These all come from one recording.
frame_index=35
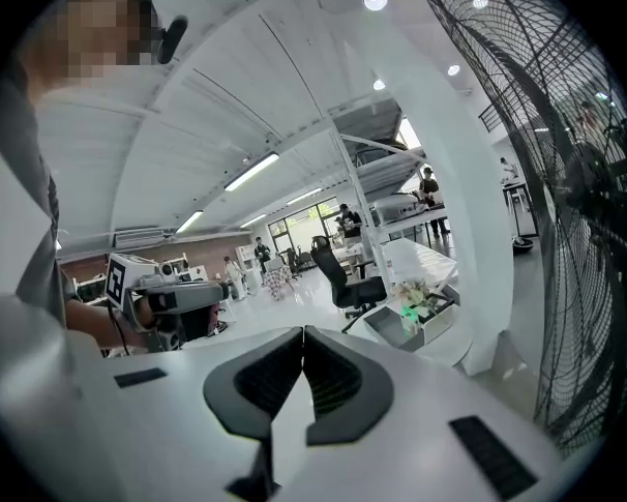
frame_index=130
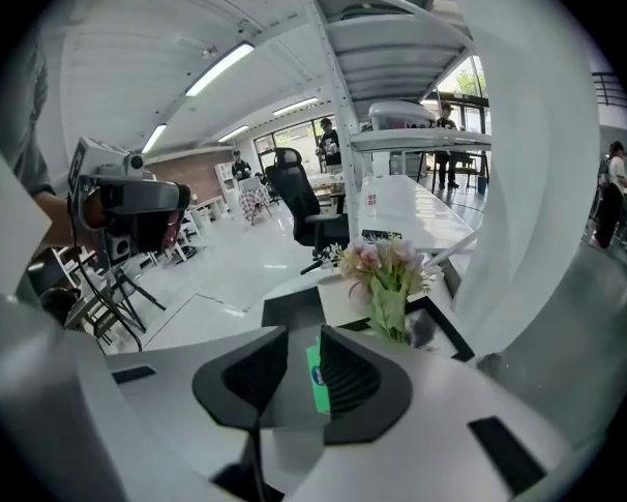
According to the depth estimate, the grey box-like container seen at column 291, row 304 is 0.3m from the camera.
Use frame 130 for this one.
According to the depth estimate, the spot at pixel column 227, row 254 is 2.1m from the camera.
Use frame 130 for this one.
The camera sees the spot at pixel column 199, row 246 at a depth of 2.5m.
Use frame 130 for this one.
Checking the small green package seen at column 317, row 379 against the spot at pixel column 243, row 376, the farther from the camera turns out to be the small green package seen at column 317, row 379.
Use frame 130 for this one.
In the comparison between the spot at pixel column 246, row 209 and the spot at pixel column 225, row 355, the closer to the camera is the spot at pixel column 225, row 355.
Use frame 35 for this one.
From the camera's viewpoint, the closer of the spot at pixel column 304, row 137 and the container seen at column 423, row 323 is the container seen at column 423, row 323.
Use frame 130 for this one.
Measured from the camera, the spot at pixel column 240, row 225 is 3.1m away.
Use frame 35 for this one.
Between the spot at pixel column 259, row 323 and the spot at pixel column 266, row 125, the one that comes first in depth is the spot at pixel column 266, row 125.
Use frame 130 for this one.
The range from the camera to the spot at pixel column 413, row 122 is 0.6m.
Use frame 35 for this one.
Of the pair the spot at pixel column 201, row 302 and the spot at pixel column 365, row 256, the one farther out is the spot at pixel column 365, row 256.
